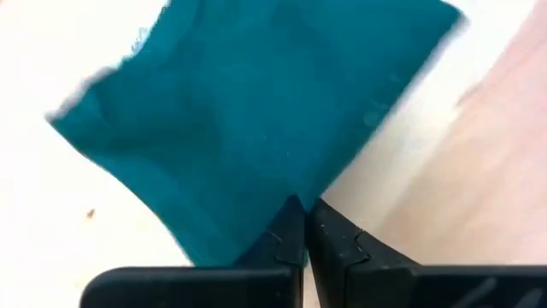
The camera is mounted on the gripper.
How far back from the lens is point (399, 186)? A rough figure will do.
12 cm

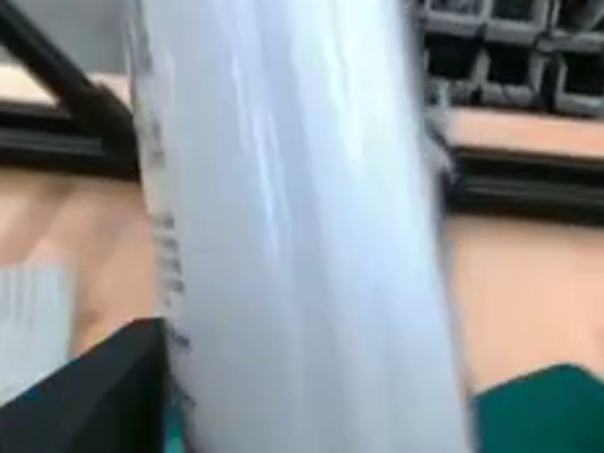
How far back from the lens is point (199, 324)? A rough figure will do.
8 cm

